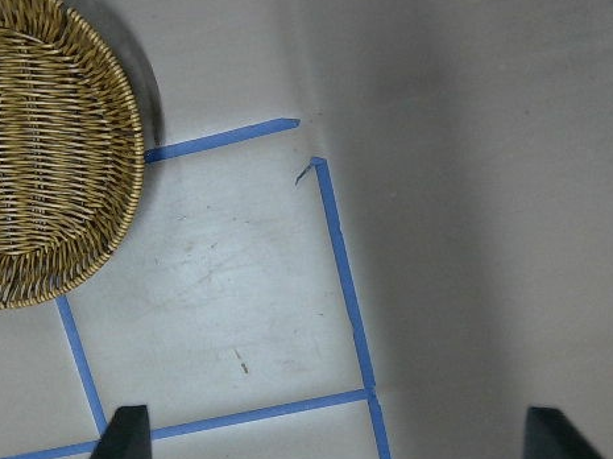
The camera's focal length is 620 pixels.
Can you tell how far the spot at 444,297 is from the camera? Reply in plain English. In camera coordinates, the spot at 444,297 has a depth of 50.3 cm.
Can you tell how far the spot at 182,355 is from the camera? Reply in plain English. In camera coordinates, the spot at 182,355 has a depth of 51.7 cm.
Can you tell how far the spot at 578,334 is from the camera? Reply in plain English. In camera coordinates, the spot at 578,334 has a depth of 51.2 cm.
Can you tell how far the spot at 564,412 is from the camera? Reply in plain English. In camera coordinates, the spot at 564,412 has a depth of 52.7 cm.
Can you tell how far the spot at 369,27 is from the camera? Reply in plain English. In camera coordinates, the spot at 369,27 has a depth of 45.0 cm.
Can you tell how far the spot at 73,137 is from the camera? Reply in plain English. In camera coordinates, the spot at 73,137 has a depth of 46.5 cm.
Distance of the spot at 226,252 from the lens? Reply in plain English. From where the picture was taken, the spot at 226,252 is about 49.5 cm away.
